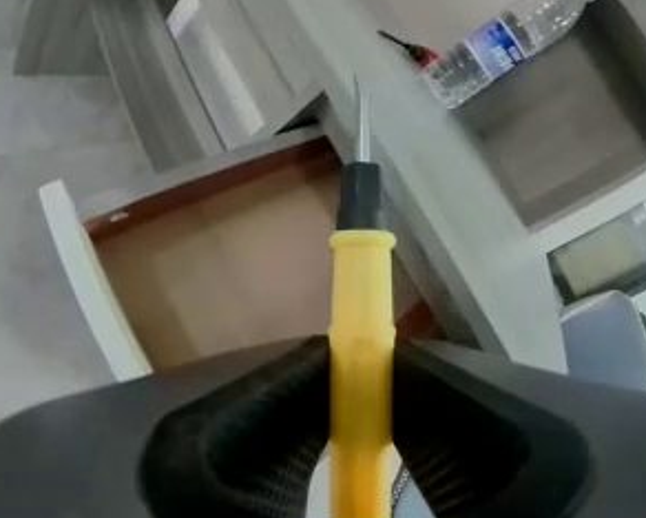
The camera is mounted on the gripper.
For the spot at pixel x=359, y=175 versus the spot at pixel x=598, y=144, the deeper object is the spot at pixel x=598, y=144.
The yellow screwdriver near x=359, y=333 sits 10.6 centimetres from the camera.
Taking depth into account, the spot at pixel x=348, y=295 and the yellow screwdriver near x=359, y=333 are 1.2 centimetres apart.
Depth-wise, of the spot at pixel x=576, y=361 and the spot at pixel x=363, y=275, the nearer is the spot at pixel x=363, y=275.
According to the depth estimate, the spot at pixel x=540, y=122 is 42.5 centimetres from the camera.
